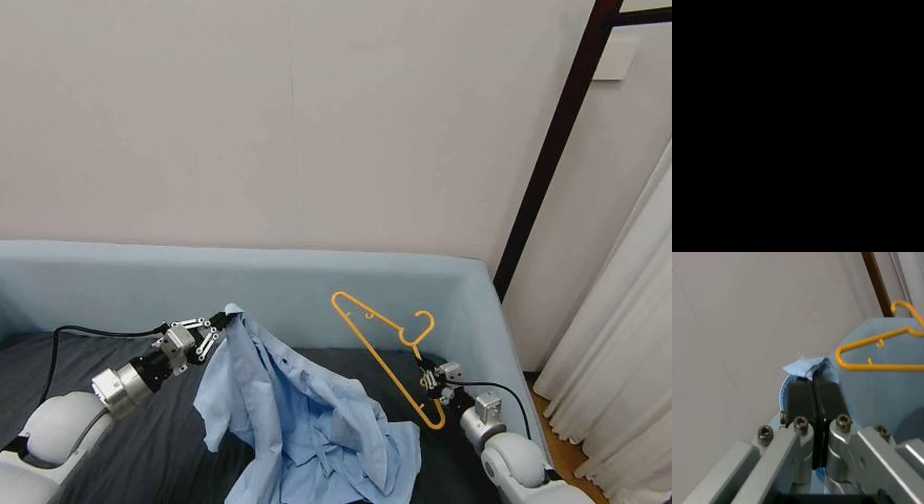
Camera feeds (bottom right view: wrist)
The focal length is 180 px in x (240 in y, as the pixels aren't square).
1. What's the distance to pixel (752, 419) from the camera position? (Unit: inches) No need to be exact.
26
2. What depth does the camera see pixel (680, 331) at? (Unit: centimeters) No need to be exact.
56
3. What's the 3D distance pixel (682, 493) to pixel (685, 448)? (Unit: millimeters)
109
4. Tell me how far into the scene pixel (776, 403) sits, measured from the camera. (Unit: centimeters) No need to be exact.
73
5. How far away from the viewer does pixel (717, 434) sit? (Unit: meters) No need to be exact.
0.61
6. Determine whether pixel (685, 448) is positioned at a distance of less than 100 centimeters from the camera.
Yes.
